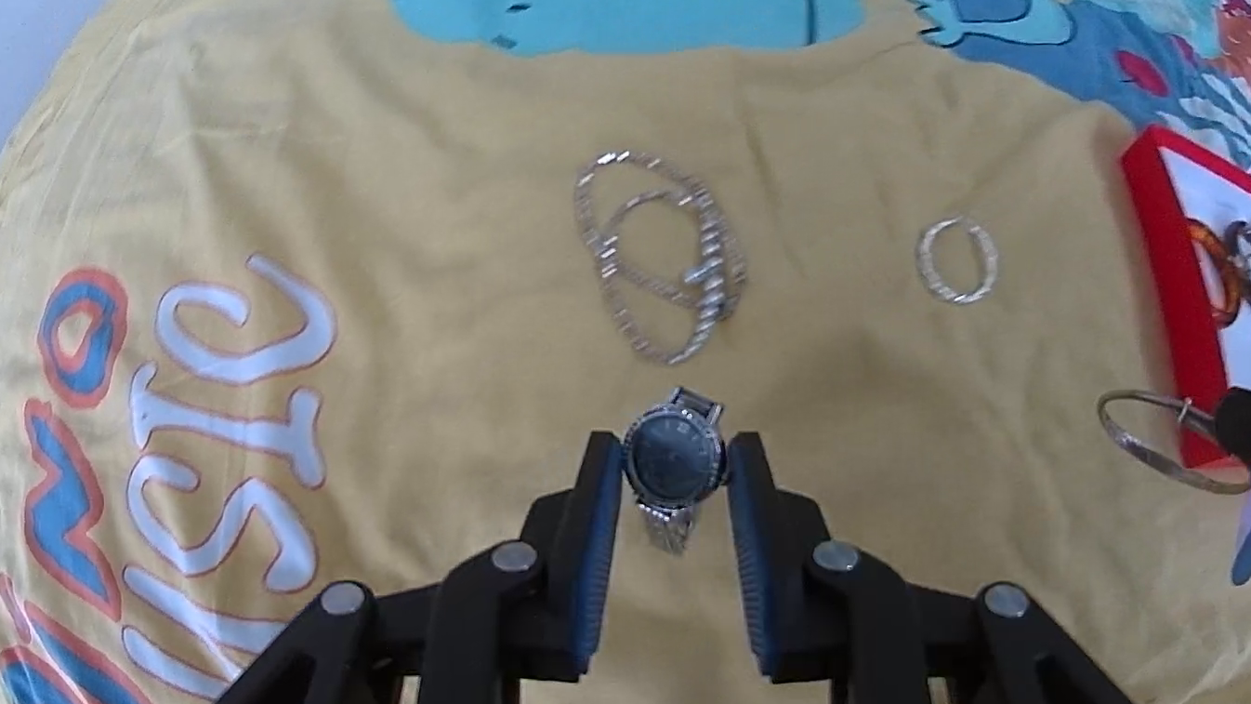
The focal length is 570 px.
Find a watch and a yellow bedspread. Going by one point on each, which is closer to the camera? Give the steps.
Watch: pixel (671, 446), depth ~ 11.4 cm
Yellow bedspread: pixel (273, 316), depth ~ 20.0 cm
Comparison: 11.4 < 20.0
Closer: watch
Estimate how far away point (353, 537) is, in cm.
17.4
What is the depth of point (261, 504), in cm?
16.6
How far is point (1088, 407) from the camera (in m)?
0.21
